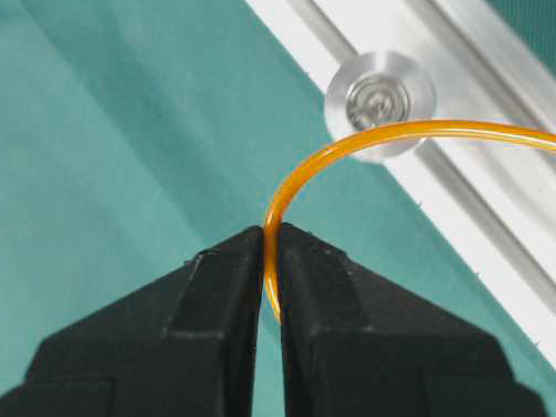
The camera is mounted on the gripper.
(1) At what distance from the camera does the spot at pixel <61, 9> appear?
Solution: 30.9 cm
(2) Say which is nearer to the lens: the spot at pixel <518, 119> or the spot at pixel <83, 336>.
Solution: the spot at pixel <83, 336>
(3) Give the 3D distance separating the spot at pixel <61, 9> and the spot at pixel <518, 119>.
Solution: 19.6 cm
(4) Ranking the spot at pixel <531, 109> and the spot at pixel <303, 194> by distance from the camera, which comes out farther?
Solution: the spot at pixel <303, 194>
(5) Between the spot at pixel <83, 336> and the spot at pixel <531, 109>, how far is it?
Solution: 19.3 cm
